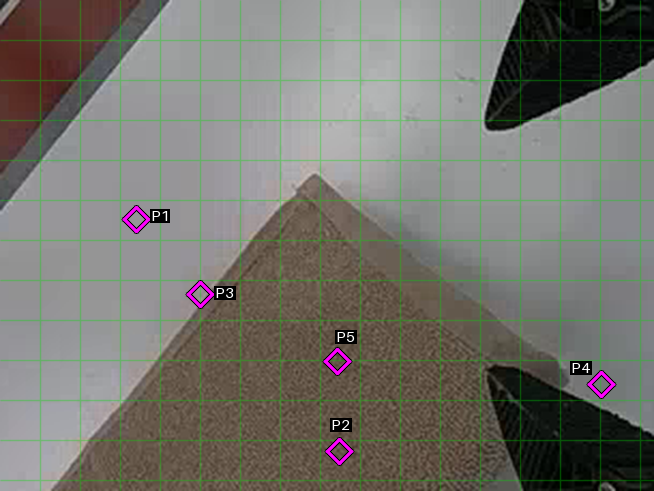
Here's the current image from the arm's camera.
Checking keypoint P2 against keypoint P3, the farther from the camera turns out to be keypoint P3.
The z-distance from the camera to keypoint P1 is 12 in.
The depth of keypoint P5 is 9 in.
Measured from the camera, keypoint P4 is 8 in away.
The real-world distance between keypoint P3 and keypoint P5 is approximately 4 in.
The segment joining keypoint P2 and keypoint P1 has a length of 8 in.
